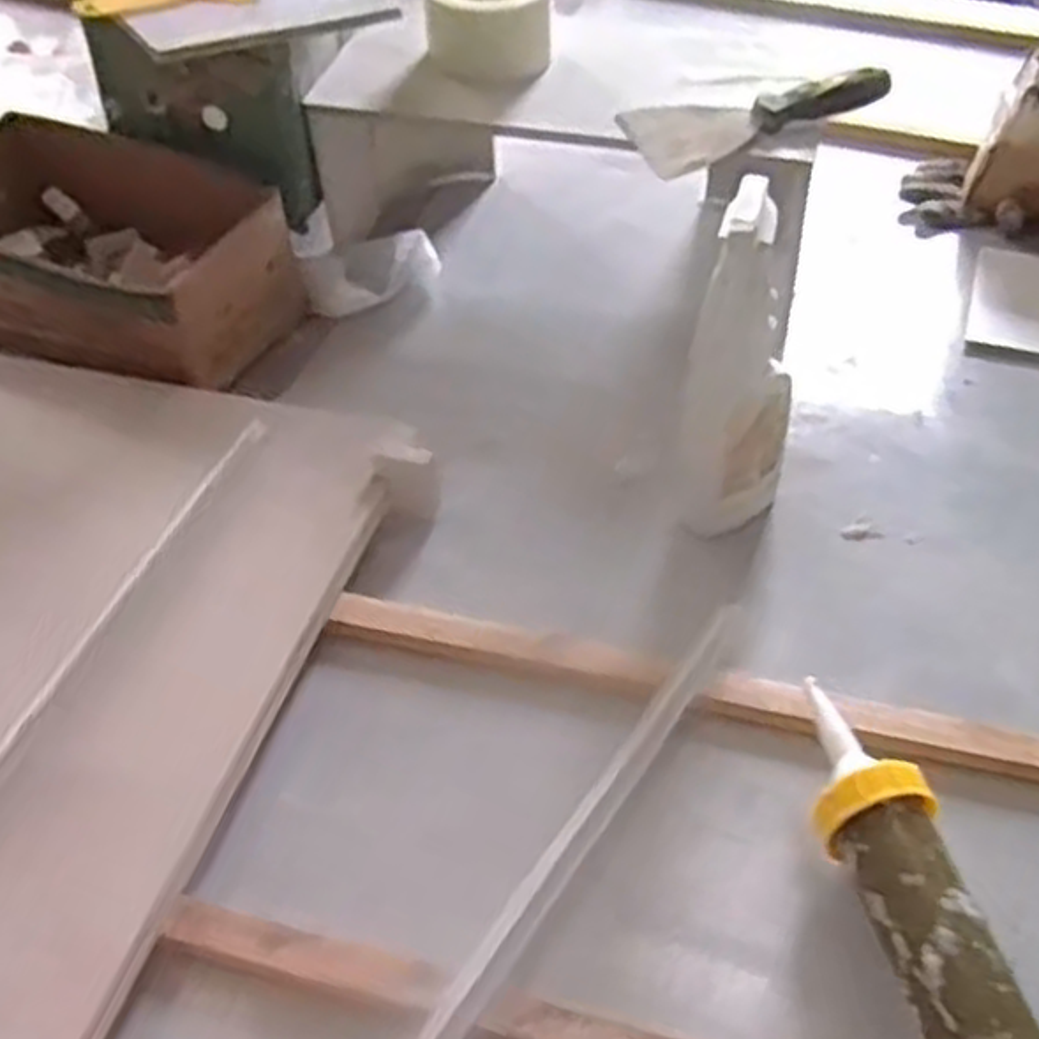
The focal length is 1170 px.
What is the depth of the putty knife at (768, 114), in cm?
90.4
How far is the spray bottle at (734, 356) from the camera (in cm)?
75.7
